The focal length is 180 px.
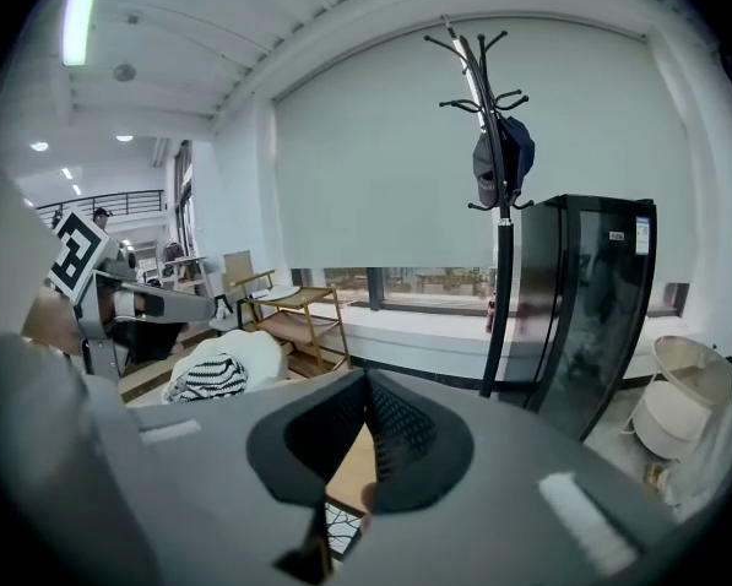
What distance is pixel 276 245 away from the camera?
4.951 feet

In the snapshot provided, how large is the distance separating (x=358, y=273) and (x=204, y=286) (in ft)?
6.880

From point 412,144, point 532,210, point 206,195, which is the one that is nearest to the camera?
point 532,210

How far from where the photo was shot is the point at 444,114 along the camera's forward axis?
69.9 centimetres

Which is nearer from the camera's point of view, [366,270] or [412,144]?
[412,144]

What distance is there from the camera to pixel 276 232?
4.880 feet

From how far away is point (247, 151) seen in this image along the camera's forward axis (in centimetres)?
122.3

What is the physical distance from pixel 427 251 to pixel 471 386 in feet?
2.741

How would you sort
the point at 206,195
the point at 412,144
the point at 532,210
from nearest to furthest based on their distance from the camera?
the point at 532,210, the point at 412,144, the point at 206,195

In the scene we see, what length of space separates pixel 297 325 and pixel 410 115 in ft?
4.757

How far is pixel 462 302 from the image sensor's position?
1.135m

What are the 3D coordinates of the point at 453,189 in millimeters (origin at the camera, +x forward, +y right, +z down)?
(839, 462, -545)

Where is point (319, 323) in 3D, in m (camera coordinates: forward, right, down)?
(1.138, -0.290, 0.189)

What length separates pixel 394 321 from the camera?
3.851 ft

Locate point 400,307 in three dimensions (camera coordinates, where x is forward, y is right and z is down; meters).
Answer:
(1.306, 0.244, 0.102)

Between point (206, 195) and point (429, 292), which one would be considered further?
point (206, 195)

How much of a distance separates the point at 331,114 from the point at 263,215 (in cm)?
94.9

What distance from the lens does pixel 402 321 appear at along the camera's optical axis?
1.161 metres

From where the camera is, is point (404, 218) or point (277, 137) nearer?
point (404, 218)

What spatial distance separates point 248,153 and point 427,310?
6.495ft

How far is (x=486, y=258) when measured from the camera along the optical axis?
2.878 feet

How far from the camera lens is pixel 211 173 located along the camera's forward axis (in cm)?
163.4

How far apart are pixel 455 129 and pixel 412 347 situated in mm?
1253
